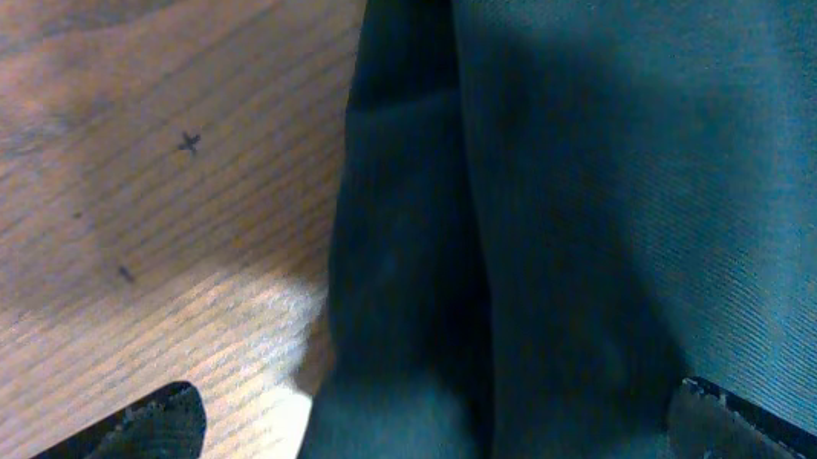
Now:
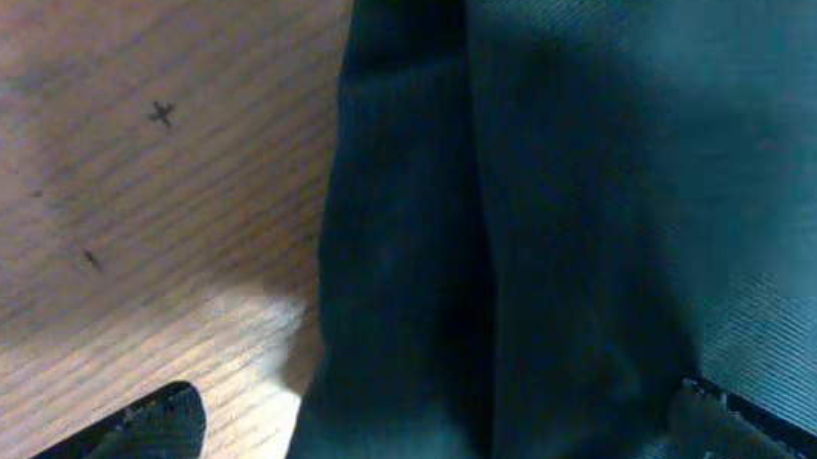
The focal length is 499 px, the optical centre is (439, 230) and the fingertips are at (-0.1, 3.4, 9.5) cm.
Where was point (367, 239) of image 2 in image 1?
[371, 252]
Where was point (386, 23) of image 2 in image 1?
[388, 57]
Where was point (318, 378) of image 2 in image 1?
[328, 382]
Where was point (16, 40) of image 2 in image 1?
[63, 82]
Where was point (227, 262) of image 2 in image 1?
[245, 275]
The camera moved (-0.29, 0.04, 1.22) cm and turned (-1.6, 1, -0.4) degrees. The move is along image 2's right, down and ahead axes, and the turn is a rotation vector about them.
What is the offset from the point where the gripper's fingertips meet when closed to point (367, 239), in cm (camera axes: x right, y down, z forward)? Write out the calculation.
Match in image 1: (371, 252)
Lens distortion: small
Corrected for the turn = (371, 252) rotated by (1.6, -1, 0.4) degrees = (362, 238)
Parallax in x = 362 − 367 = -5 px, too small to triangulate
Depth by eye ≈ 10.5 cm
Right of the camera = (x − centre x) × depth ÷ focal length = (367 − 439) × 10.5 ÷ 499 = -1.5 cm
Down from the camera = (y − centre y) × depth ÷ focal length = (239 − 230) × 10.5 ÷ 499 = 0.2 cm
From the fingertips = (right, down, depth) − fingertips = (-1.5, 0.2, 10.5) − (-0.1, 3.4, 9.5) = (-1.4, -3.2, 1.0) cm
Between the fingers? no
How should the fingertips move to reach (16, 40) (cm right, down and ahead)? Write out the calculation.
Match in image 1: (63, 82)
Lens distortion: small
Corrected for the turn = (63, 82) rotated by (1.6, -1, 0.4) degrees = (47, 62)
Parallax in x = 47 − 16 = 31 px
Pixels from centre = 47 − 439 = -392 px
Depth = (focal length × move right − pixels from centre × move ahead) ÷ parallax = (499 × (-0.29) − (-392) × 1.22) ÷ 31 = (-144.71 − (-478.24)) ÷ 31 = 333.53 ÷ 31 = 10.8 cm
Right of the camera = (x − centre x) × depth ÷ focal length = (16 − 439) × 10.8 ÷ 499 = -9.2 cm
Down from the camera = (y − centre y) × depth ÷ focal length = (40 − 230) × 10.8 ÷ 499 = -4.1 cm
From the fingertips = (right, down, depth) − fingertips = (-9.2, -4.1, 10.8) − (-0.1, 3.4, 9.5) = (-9.1, -7.5, 1.3) cm
Between the fingers? no
